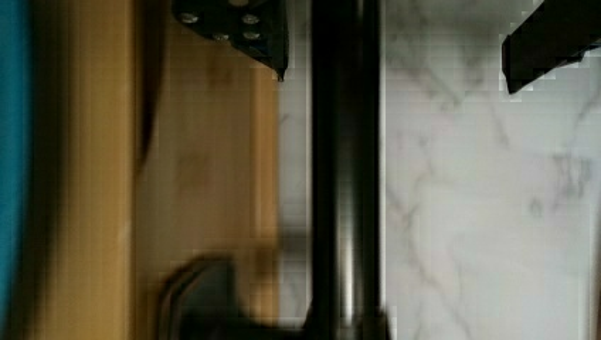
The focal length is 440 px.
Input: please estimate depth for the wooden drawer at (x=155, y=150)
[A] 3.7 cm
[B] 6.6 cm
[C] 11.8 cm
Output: C
